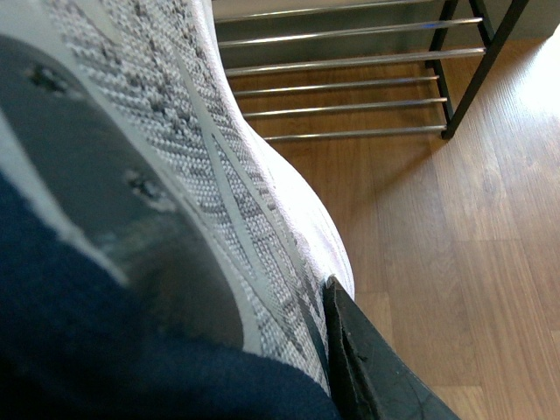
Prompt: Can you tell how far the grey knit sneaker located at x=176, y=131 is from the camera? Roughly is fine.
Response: around 7 centimetres

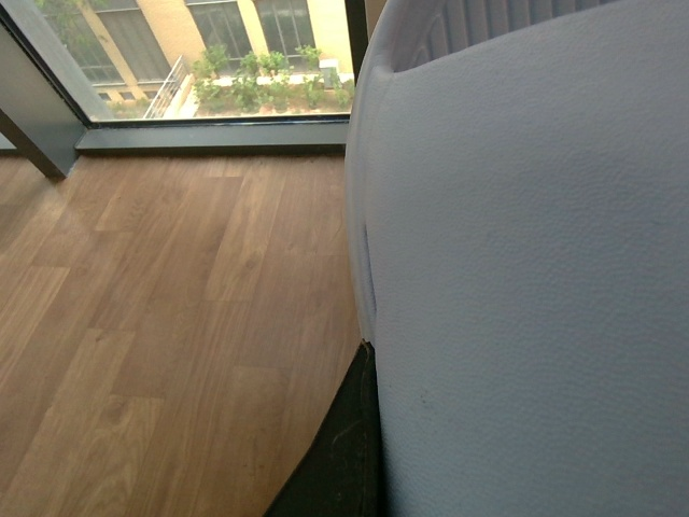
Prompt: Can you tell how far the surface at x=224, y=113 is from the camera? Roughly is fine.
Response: around 105 centimetres

